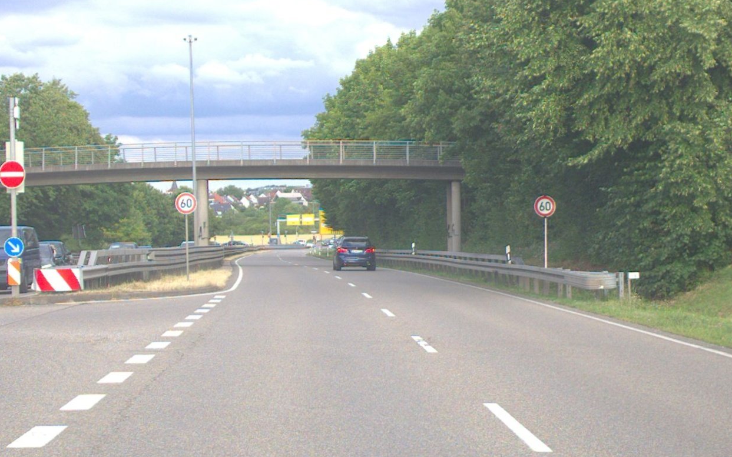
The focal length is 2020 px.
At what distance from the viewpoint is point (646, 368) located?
904 inches

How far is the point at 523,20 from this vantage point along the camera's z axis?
4909 centimetres

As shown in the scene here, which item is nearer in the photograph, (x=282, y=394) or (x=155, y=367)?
(x=282, y=394)

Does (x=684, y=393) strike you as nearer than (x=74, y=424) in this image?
No

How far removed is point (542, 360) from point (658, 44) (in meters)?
23.7

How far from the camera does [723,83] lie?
157ft

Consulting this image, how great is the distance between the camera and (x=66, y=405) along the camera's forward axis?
697 inches

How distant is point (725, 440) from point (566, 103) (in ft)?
110

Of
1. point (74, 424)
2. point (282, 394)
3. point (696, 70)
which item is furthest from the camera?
point (696, 70)

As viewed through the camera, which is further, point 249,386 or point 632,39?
point 632,39

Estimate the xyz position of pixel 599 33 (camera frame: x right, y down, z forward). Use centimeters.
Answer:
(561, -467, 4877)

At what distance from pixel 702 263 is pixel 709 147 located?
316cm

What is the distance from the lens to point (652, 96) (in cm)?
4827

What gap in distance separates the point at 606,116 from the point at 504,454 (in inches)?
1406

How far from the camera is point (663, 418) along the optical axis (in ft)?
55.1

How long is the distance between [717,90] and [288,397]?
30.9 m

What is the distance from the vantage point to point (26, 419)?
16478 millimetres

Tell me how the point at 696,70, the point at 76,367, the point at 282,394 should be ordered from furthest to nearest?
the point at 696,70, the point at 76,367, the point at 282,394

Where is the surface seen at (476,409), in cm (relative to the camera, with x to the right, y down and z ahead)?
(97, 159, 1784)

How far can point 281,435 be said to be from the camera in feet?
49.3

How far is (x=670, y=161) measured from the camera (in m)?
49.0

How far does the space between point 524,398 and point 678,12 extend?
103ft

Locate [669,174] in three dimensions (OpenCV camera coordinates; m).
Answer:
(7.34, -1.30, 48.97)
